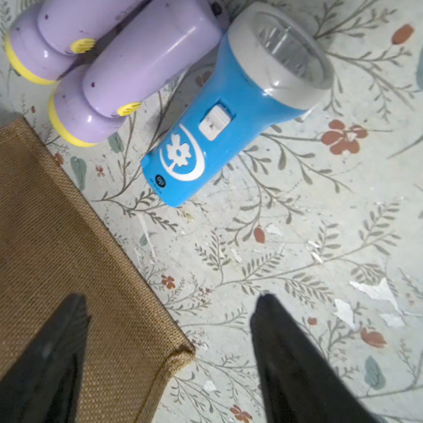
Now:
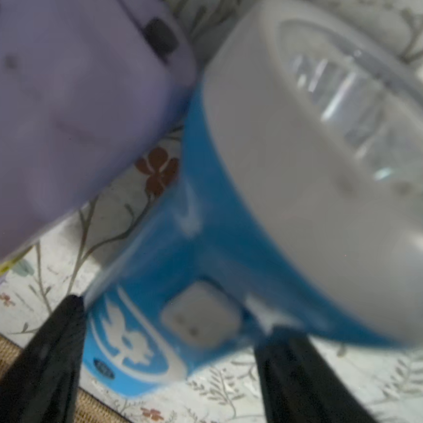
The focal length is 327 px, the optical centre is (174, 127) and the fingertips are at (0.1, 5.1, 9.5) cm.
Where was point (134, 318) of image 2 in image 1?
[185, 135]
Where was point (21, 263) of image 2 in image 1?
[118, 142]
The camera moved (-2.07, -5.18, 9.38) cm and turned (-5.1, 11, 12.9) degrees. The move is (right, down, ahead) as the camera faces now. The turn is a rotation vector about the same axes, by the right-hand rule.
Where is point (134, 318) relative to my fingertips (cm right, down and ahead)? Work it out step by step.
In image 1: (185, 135)
Lens distortion: small
Corrected for the turn = (185, 135) rotated by (5.1, -11, -12.9) degrees = (120, 110)
Shift in y = 110 - 318 = -208 px
Pixels from centre = 110 - 127 = -17 px
Depth = (focal length · move down - pixels from centre · move ahead) / shift = (327 · (-5.18) - (-17) · 9.38) / (-208) = (-1693.86 - (-159.46)) / (-208) = -1534.4 / (-208) = 7.4 cm
Right of the camera ≈ -0.9 cm
Down from the camera ≈ 4.0 cm
From the fingertips = (right, down, depth) - fingertips = (-0.9, 4.0, 7.4) - (0.1, 5.1, 9.5) = (-1.0, -1.1, -2.1) cm
Between the fingers? no
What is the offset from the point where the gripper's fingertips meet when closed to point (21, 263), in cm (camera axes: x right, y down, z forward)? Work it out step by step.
In image 1: (118, 142)
Lens distortion: small
Corrected for the turn = (118, 142) rotated by (5.1, -11, -12.9) degrees = (53, 133)
Shift in y = 133 - 263 = -130 px
Pixels from centre = 133 - 127 = 6 px
Depth = (focal length · move down - pixels from centre · move ahead) / shift = (327 · (-5.18) - 6 · 9.38) / (-130) = (-1693.86 - 56.28) / (-130) = -1750.14 / (-130) = 13.5 cm
Right of the camera ≈ -6.3 cm
Down from the camera ≈ 5.3 cm
From the fingertips = (right, down, depth) - fingertips = (-6.3, 5.3, 13.5) - (0.1, 5.1, 9.5) = (-6.4, 0.2, 4.0) cm
Between the fingers? no
